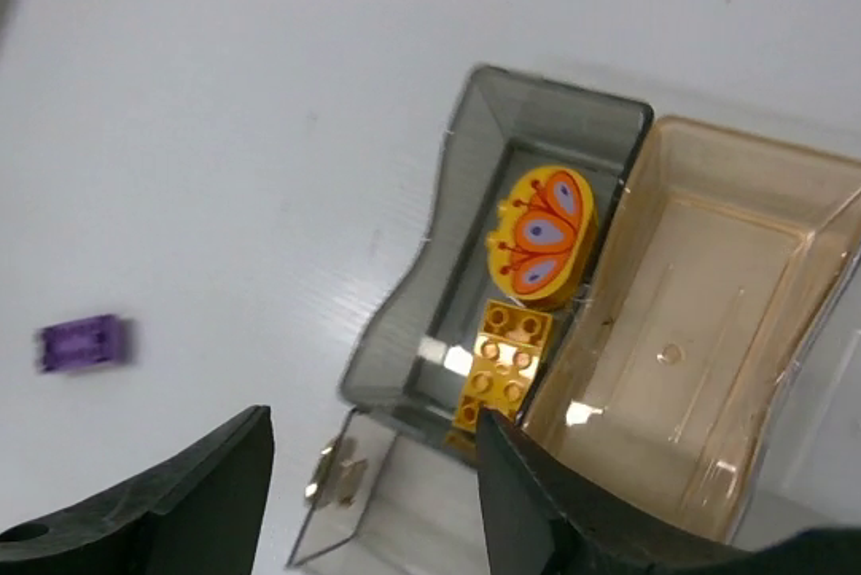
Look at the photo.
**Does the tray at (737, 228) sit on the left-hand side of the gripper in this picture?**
Nope.

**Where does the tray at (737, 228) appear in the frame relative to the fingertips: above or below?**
Above.

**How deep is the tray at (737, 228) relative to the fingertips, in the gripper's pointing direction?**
14.4 cm.

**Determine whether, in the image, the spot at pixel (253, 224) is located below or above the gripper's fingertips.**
Above.

